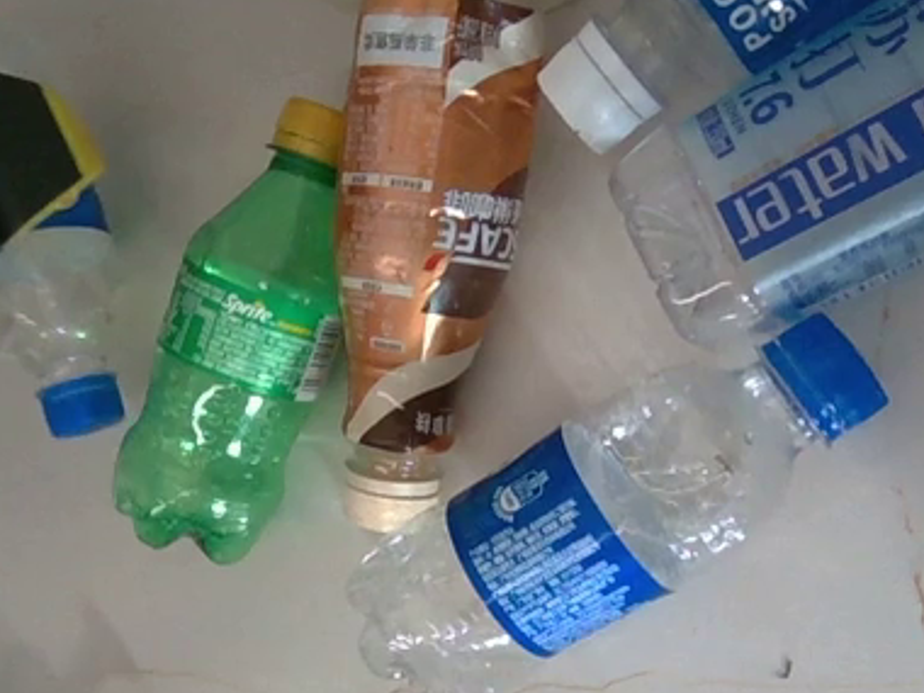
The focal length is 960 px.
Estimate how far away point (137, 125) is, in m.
0.412
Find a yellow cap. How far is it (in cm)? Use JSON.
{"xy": [310, 130], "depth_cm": 31.0}
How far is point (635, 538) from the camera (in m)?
0.245
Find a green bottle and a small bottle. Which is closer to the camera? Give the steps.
Green bottle: at (249, 331), depth: about 31.0 cm
Small bottle: at (660, 482), depth: about 24.3 cm
Comparison: 24.3 < 31.0
Answer: small bottle
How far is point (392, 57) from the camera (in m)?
0.270
